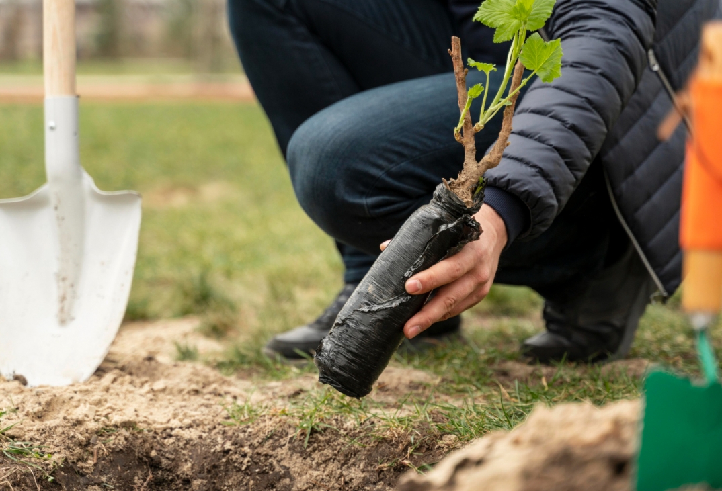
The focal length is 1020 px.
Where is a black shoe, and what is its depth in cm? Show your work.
Position in the image: (325, 324)
Edges: (269, 341), (460, 322)
Span in the image = sqrt((460 - 269)^2 + (341 - 322)^2) = 192 px
True span: about 24.4 cm
Depth = focal length * true span / span in the image = 1020 * 24.4 / 192 = 129.6 cm
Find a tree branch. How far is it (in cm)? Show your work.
Position in the image: (499, 147)
Edges: (467, 205), (516, 62)
Span in the image = sqrt((516 - 467)^2 + (205 - 62)^2) = 151 px
True span: about 12.6 cm
Depth = focal length * true span / span in the image = 1020 * 12.6 / 151 = 85.1 cm
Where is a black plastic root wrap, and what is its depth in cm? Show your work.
Position in the image: (390, 296)
Edges: (331, 384), (480, 191)
Span in the image = sqrt((480 - 331)^2 + (384 - 191)^2) = 244 px
True span: about 20.8 cm
Depth = focal length * true span / span in the image = 1020 * 20.8 / 244 = 87.0 cm
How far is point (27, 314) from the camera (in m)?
1.16
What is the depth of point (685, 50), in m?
1.09
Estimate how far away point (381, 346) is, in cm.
87.3
